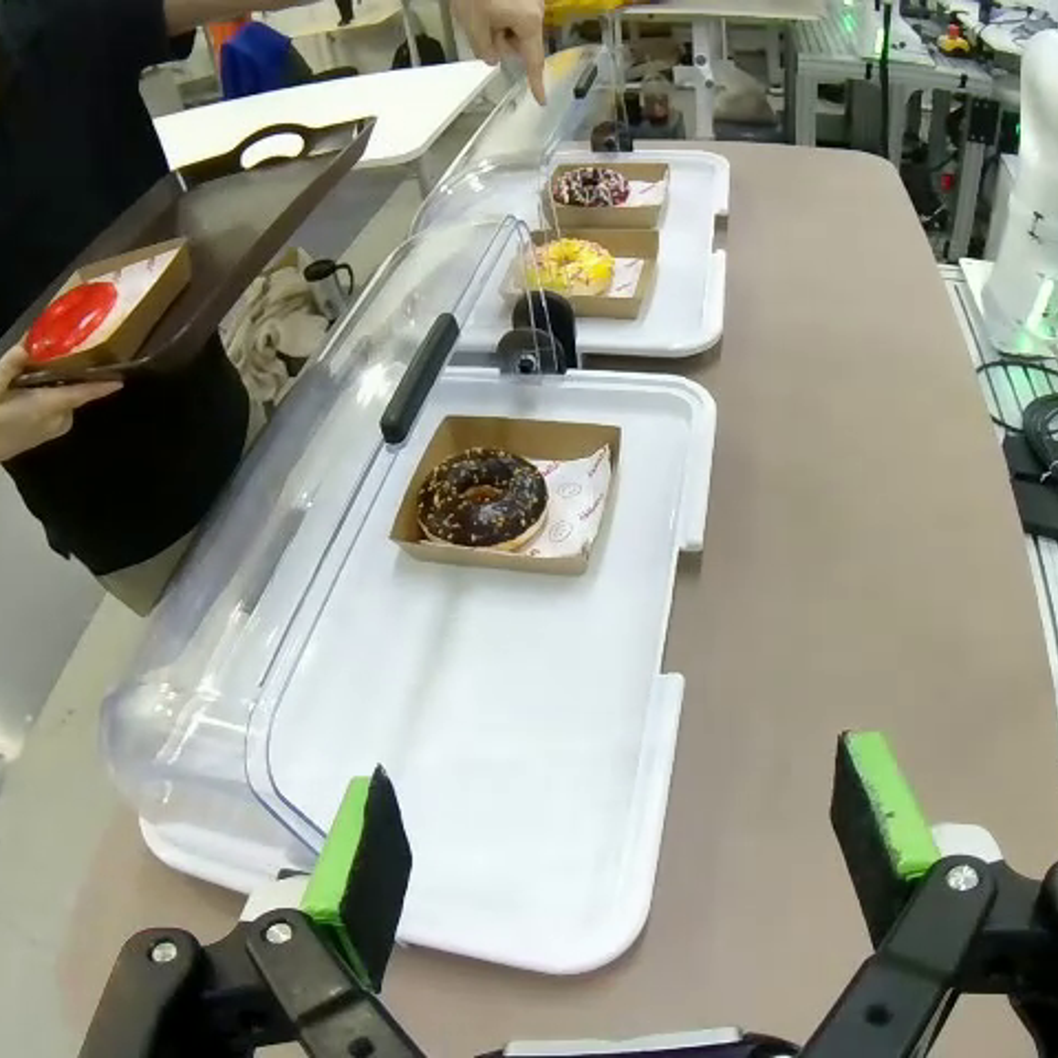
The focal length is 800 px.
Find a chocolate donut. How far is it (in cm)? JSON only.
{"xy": [488, 497], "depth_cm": 56.1}
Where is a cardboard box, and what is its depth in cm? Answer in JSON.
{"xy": [536, 439], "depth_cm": 60.7}
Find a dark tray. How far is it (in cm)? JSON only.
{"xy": [214, 203], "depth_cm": 65.8}
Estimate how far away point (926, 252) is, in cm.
79.4
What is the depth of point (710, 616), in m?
0.512
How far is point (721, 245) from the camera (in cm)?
82.2
